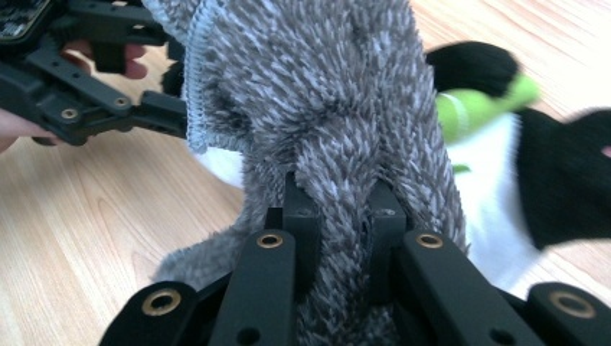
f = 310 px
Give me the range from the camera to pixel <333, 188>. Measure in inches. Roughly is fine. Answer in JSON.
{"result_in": 3}
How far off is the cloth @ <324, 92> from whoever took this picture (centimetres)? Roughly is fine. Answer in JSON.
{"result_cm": 8}
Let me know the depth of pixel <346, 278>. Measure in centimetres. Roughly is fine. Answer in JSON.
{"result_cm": 8}
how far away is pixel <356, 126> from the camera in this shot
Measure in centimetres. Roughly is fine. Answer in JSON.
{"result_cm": 8}
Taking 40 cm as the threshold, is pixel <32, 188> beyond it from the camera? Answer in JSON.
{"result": false}
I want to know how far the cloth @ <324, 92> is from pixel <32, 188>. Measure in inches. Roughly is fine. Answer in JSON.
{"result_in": 12}
